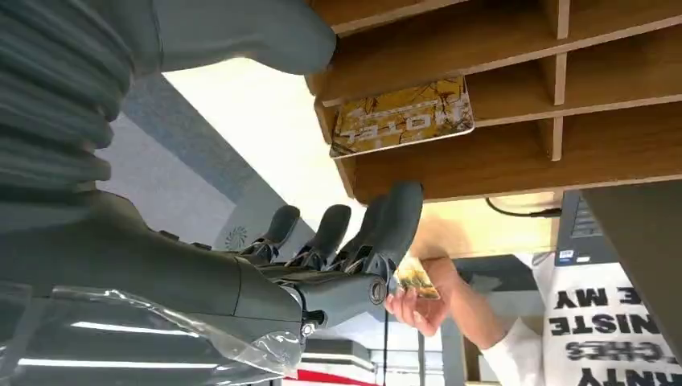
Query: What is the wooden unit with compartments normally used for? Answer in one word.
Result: Storage
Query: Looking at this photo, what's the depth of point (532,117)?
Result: 6.0 inches
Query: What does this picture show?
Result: A dark robot hand reaches near a wooden rack holding a yellow picture card, while a person in a white shirt with black lettering holds another card nearby.
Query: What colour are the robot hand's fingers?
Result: The robot hand's fingers are dark grey.
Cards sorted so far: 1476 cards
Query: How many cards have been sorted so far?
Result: 1476 cards
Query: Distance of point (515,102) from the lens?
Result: 6.2 inches
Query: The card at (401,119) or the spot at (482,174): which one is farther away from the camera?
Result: The spot at (482,174)
